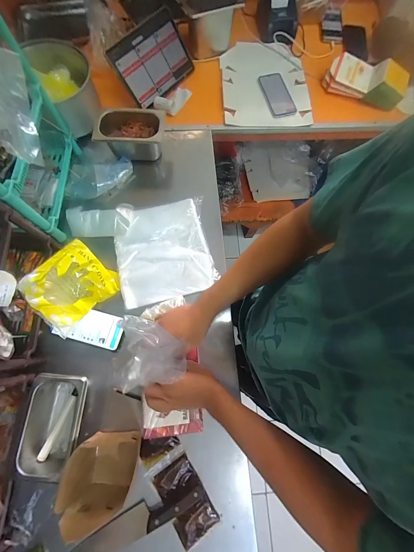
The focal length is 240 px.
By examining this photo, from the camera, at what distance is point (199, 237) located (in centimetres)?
59.9

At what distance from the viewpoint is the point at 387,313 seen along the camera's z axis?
0.19 metres

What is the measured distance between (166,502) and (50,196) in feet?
2.42

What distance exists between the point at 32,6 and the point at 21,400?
1265mm

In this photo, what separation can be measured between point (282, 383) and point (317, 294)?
5.82 inches

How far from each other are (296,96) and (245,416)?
1.01m

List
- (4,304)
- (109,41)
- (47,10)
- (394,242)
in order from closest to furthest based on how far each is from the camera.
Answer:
(394,242), (4,304), (109,41), (47,10)

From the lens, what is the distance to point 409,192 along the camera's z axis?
0.627 feet

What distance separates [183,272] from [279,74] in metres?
0.76

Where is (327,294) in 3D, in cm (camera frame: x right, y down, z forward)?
(13.0, 2.0, 26.3)

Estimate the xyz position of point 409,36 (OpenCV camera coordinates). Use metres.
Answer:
(0.728, -0.865, 0.850)

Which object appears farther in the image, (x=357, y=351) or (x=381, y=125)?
(x=381, y=125)

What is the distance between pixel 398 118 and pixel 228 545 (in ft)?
4.08

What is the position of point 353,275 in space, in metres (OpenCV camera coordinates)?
(0.134, -0.001, 0.224)

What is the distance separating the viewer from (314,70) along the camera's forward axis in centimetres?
83.5

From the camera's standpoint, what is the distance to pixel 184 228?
60.9 cm

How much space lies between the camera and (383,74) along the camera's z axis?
0.70 metres

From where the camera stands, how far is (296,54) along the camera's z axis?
2.598 ft

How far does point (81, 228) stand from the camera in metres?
0.61

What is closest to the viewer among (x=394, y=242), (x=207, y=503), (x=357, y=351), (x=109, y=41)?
(x=394, y=242)

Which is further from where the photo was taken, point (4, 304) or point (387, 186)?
point (4, 304)

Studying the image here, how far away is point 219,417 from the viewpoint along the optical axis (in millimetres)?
405

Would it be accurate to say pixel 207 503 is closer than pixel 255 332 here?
No
